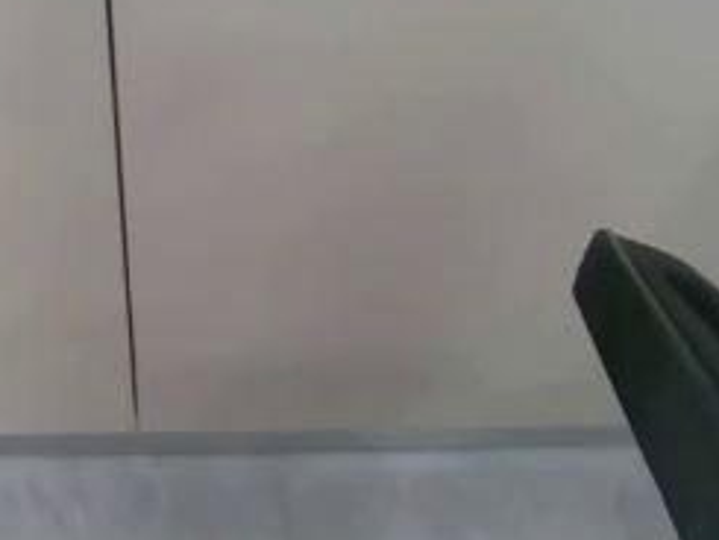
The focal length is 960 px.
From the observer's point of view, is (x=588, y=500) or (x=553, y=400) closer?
(x=553, y=400)

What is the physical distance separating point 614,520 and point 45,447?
0.467 m

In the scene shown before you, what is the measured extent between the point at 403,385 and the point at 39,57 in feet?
1.146

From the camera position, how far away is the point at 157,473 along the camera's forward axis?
77.7 cm

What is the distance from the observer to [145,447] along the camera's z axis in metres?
0.783

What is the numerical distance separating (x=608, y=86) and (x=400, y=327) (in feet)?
0.648

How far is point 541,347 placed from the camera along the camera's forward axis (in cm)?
66.8

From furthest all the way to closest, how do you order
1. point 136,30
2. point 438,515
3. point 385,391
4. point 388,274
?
point 438,515
point 385,391
point 388,274
point 136,30

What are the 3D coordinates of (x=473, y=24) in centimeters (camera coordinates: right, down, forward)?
(4.9, -11.3, 47.0)

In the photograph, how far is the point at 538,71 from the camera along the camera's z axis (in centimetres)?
49.8

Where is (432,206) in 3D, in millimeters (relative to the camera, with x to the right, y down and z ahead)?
(37, -35, 553)

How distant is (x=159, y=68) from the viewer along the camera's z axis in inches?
17.92

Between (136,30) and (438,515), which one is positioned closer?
(136,30)

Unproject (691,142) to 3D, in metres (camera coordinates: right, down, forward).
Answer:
(0.168, -0.066, 0.551)

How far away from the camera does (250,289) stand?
22.88 inches

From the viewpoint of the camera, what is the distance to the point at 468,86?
0.497m

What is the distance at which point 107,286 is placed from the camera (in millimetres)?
559

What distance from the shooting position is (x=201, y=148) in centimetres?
49.4

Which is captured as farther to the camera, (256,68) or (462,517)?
(462,517)

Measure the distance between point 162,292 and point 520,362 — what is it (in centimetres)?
25.2

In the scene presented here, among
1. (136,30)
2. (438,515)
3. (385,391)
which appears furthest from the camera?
(438,515)

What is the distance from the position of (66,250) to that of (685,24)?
334 mm

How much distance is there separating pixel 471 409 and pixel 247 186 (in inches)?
10.86
